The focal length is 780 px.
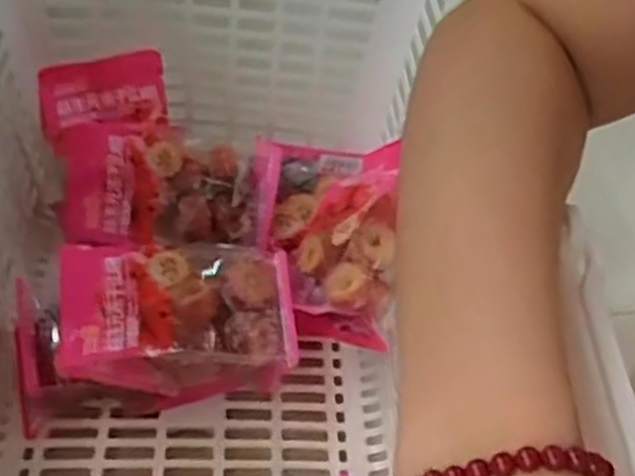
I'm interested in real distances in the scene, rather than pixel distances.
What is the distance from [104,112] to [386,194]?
197 mm

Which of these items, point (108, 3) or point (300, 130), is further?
point (300, 130)

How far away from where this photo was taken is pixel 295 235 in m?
0.54

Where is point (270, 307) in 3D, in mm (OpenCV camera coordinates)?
(-28, 42, 479)

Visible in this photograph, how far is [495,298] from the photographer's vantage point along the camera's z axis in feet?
0.72

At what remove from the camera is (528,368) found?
0.20 m

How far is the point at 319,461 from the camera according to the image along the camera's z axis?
1.550 feet

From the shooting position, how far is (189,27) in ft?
1.82

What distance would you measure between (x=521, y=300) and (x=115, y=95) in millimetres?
377

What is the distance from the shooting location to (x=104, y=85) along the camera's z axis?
0.52 meters

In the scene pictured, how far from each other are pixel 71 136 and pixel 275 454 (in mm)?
243

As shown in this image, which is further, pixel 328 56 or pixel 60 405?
pixel 328 56

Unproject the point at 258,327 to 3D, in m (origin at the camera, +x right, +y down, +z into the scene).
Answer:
(-0.035, 0.053, 0.466)

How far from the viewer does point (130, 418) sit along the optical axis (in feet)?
1.58

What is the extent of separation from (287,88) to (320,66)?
30 mm

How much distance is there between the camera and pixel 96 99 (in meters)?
0.52

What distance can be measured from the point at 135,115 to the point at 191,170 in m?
0.05

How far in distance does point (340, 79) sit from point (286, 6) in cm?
6.9

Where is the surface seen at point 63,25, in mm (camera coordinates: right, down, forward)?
(-179, -149, 555)

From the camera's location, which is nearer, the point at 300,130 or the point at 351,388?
the point at 351,388

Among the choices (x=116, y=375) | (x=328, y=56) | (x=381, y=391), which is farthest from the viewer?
(x=328, y=56)

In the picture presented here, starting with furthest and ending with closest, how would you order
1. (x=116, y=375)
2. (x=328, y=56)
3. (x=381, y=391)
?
(x=328, y=56) → (x=381, y=391) → (x=116, y=375)

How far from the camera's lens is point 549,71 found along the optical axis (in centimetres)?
28.6
